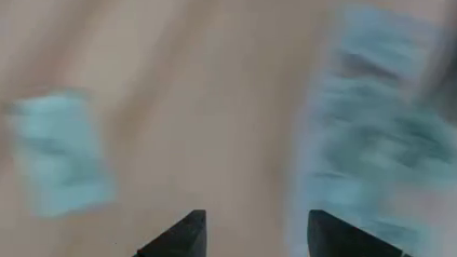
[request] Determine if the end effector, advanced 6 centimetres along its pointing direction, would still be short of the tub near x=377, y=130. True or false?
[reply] true
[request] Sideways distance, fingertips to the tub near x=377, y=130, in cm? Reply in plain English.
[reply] That's 8.5 centimetres to the right.
